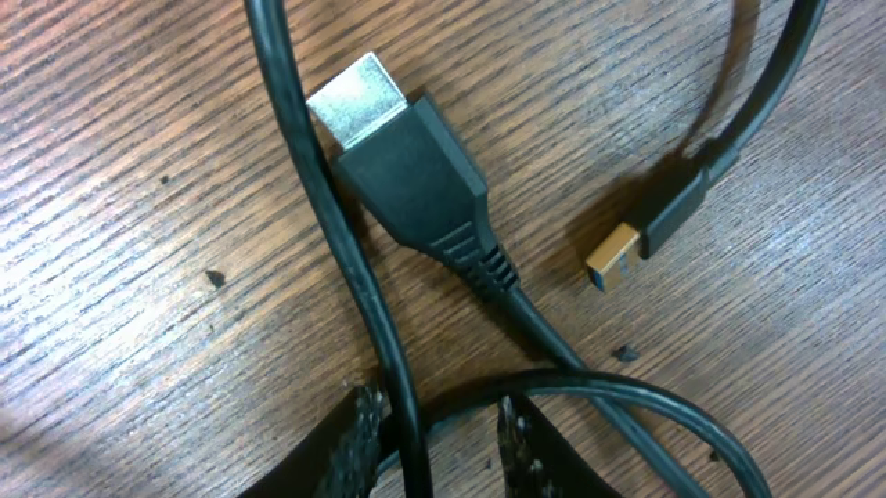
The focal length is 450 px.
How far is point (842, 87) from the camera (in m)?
0.11
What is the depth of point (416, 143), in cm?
7.7
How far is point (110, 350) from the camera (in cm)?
8.7
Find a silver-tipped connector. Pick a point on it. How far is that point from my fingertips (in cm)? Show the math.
Where the fingertips would meet: pixel (439, 409), depth ~ 9.5 cm
Silver-tipped connector: pixel (357, 103), depth ~ 7.6 cm
Forward = object depth - fingertip depth = 7.6 - 9.5 = -1.9 cm
Right of the fingertips ~ -1.4 cm
Down from the fingertips ~ -5.9 cm
Distance = sqrt(forward**2 + right**2 + down**2) = sqrt((-1.9)**2 + (-1.4)**2 + (-5.9)**2) = 6.4 cm
